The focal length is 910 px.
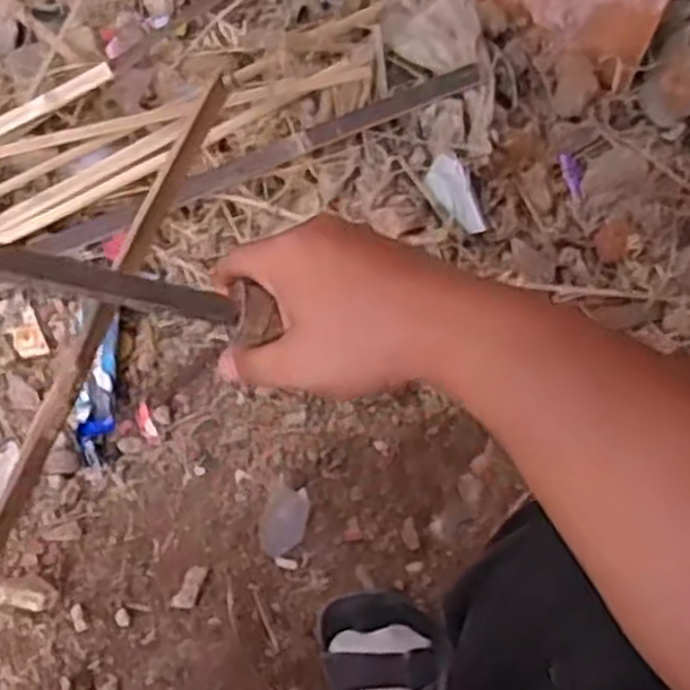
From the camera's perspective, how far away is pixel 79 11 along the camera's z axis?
39.59 inches

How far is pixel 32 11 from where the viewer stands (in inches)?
39.22

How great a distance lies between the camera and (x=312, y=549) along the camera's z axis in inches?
32.54

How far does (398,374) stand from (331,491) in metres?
0.458

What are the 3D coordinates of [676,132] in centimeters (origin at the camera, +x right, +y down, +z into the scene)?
(34.1, -21.9, 98.0)

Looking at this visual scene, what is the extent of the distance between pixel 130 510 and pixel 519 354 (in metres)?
0.557

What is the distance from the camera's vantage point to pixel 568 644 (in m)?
0.408

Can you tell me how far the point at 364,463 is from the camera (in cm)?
87.9

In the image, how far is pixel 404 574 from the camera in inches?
32.49

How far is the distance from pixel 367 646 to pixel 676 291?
0.472 metres

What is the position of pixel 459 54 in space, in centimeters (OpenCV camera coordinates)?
(11.6, -30.1, 96.2)

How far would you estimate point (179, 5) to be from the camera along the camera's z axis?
3.290 ft

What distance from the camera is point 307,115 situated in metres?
0.959

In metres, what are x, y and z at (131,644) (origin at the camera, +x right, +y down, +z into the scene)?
(-0.190, 0.264, 0.788)

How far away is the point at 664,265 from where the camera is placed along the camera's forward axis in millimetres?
933
